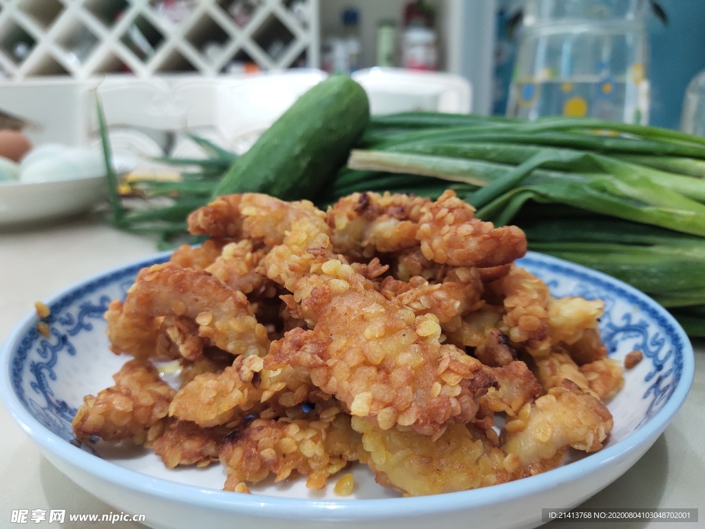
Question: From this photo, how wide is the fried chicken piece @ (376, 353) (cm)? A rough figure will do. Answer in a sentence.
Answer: To fit around the fried chicken piece @ (376, 353), the fingers should spread 3 centimeters.

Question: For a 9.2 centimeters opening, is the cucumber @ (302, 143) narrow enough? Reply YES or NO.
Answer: YES

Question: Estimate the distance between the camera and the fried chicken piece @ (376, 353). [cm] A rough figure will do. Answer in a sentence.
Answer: The camera depth at the fried chicken piece @ (376, 353) is 17 centimeters.

